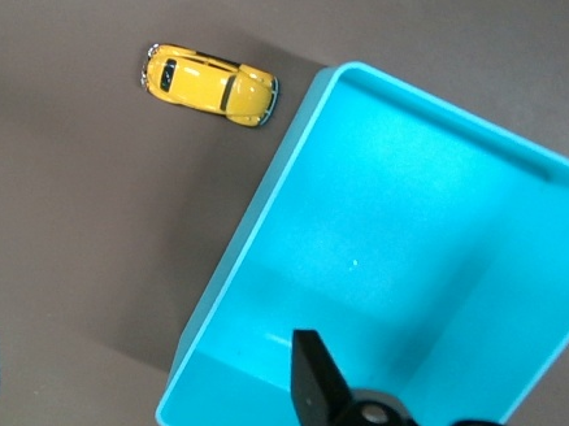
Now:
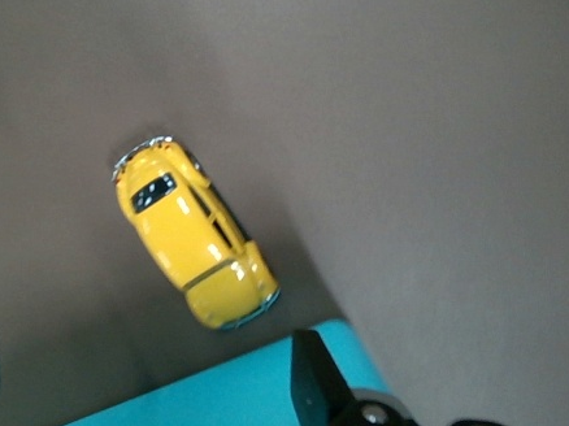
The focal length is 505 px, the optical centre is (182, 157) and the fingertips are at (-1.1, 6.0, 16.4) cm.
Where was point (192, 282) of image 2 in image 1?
[223, 104]
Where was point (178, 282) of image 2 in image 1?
[218, 110]
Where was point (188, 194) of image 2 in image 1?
[186, 61]
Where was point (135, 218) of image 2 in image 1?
[172, 96]
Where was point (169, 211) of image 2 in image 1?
[186, 79]
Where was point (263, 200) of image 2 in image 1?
[229, 37]
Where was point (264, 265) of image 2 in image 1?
[257, 70]
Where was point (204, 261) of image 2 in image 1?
[221, 88]
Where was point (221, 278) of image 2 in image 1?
[239, 92]
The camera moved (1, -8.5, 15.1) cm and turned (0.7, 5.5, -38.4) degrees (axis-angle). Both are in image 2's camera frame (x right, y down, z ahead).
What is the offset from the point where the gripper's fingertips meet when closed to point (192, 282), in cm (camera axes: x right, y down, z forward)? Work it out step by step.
Match in image 1: (223, 104)
Lens distortion: small
Without the rotation = (223, 104) rotated by (-0.7, -5.5, 38.4) degrees = (200, 131)
Shift in y = 131 - 282 = -151 px
Pixels from centre = 131 - 157 = -26 px
Depth = (focal length · move down - pixels from centre · move ahead) / shift = (505 · (-8.5) - (-26) · 15.1) / (-151) = (-4292.5 - (-392.6)) / (-151) = -3899.9 / (-151) = 25.8 cm
Right of the camera = (x - centre x) · depth / focal length = (192 - 182) · 25.8 / 505 = 0.5 cm
Down from the camera = (y - centre y) · depth / focal length = (282 - 157) · 25.8 / 505 = 6.4 cm
Offset = (right, down, depth) - fingertips = (0.5, 6.4, 25.8) - (-1.1, 6.0, 16.4) = (1.6, 0.4, 9.4) cm
Is that point where the fingertips would close? no
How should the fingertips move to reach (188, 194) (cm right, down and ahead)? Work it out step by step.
Match in image 1: (186, 61)
Lens distortion: small
Without the rotation = (186, 61) rotated by (-0.7, -5.5, 38.4) degrees = (198, 75)
Shift in y = 75 - 194 = -119 px
Pixels from centre = 75 - 157 = -82 px
Depth = (focal length · move down - pixels from centre · move ahead) / shift = (505 · (-8.5) - (-82) · 15.1) / (-119) = (-4292.5 - (-1238.2)) / (-119) = -3054.3 / (-119) = 25.7 cm
Right of the camera = (x - centre x) · depth / focal length = (188 - 182) · 25.7 / 505 = 0.3 cm
Down from the camera = (y - centre y) · depth / focal length = (194 - 157) · 25.7 / 505 = 1.9 cm
Offset = (right, down, depth) - fingertips = (0.3, 1.9, 25.7) - (-1.1, 6.0, 16.4) = (1.4, -4.1, 9.3) cm
Is that point where the fingertips would close? no
